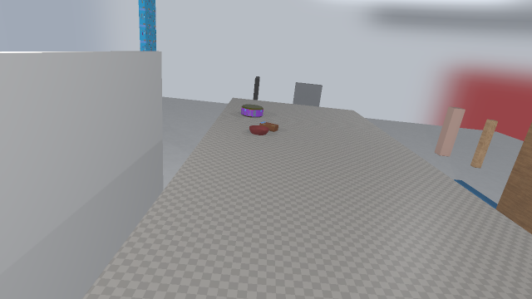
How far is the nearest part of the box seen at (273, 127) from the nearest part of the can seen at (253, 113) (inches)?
4.9 in
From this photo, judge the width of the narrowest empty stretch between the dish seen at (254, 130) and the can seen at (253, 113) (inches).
6.7 in
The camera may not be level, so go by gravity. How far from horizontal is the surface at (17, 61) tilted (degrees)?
90 deg
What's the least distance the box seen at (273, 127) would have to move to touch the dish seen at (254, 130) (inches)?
0.7 in
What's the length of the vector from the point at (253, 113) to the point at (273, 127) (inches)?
7.2 in
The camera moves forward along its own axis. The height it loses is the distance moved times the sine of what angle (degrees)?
19 deg
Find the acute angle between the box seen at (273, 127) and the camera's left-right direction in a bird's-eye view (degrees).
30 deg
